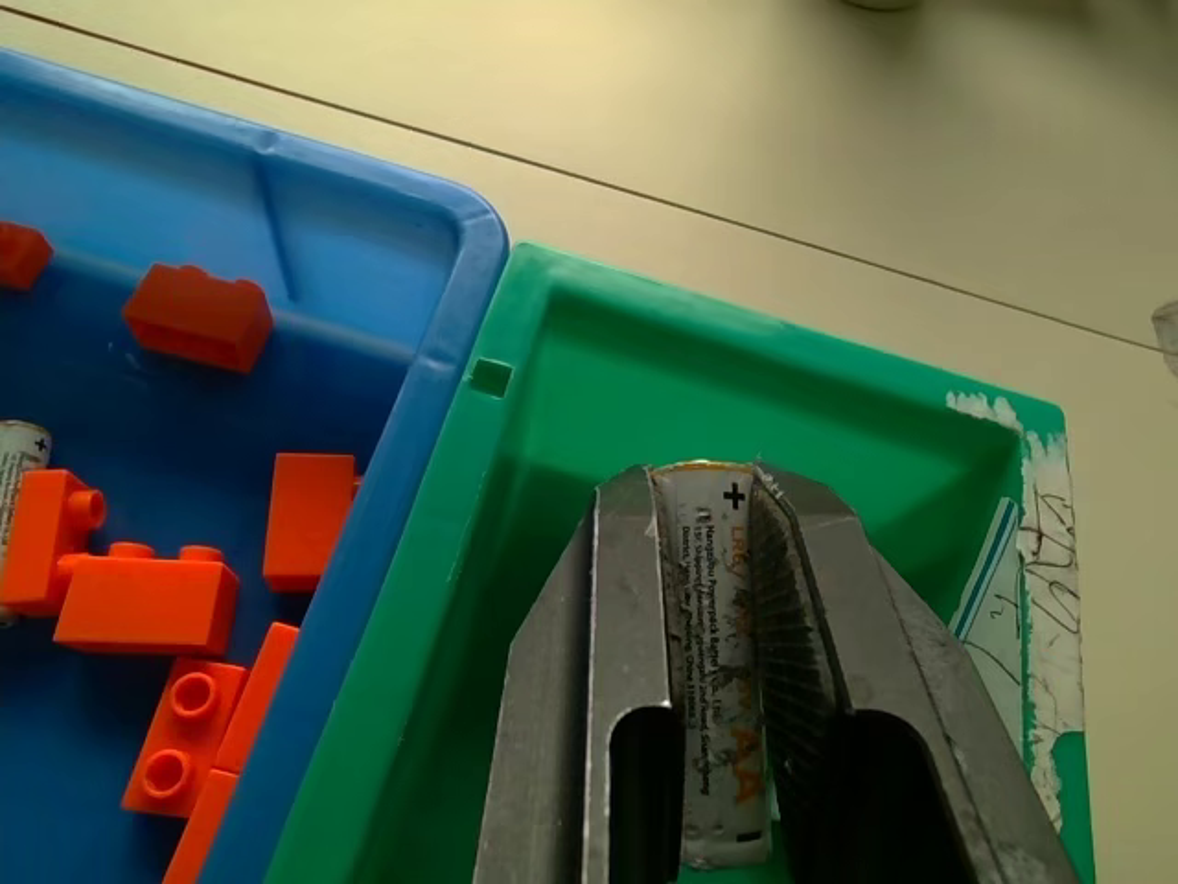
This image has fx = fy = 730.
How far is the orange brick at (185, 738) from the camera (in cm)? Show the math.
True size ≈ 1.4 cm
Opposite edges: (152, 726), (215, 750)
Size in pixels = √((215 - 152)² + (750 - 726)²) = 67 px
Distance = focal length · true size / size in pixels = 730 · 1.4 / 67 = 15.3 cm
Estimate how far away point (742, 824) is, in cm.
8.0
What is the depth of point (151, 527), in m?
0.178
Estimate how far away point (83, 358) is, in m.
0.197
